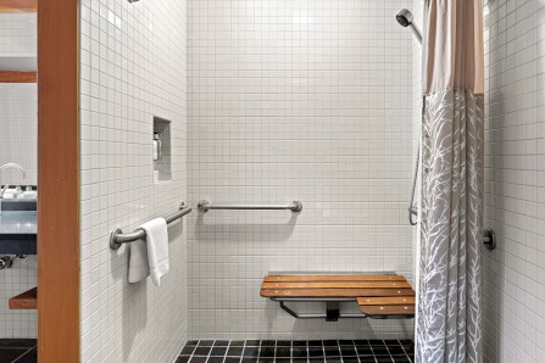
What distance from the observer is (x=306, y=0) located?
6.95 ft

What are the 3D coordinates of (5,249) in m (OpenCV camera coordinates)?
(-1.10, 0.27, 1.53)

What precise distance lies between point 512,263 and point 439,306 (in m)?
0.31

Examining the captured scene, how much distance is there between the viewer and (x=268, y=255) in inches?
89.7

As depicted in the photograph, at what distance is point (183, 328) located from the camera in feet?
7.53

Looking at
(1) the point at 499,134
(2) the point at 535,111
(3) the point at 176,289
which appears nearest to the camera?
(2) the point at 535,111

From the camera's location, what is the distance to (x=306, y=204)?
87.7 inches

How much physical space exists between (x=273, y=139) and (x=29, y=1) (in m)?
1.61

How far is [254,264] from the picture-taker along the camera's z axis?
2.29 metres

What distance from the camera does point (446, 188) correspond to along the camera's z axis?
120 cm

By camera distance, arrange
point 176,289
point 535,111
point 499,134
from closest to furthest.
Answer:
1. point 535,111
2. point 499,134
3. point 176,289

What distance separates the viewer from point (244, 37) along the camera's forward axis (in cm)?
217

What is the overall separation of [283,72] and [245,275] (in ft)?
4.48

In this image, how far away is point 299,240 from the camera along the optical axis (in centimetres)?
226

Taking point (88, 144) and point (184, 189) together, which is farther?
point (184, 189)

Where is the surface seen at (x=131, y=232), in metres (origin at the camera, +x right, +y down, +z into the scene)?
(-0.61, 0.22, 1.55)

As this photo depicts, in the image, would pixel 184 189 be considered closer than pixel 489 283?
No

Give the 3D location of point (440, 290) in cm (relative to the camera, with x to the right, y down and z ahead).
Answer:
(63, 40, 123)

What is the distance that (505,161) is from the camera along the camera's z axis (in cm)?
121

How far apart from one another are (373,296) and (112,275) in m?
1.37

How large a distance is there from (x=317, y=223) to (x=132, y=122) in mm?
1273

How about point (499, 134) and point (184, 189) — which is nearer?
point (499, 134)

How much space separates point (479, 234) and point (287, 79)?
1.45 metres
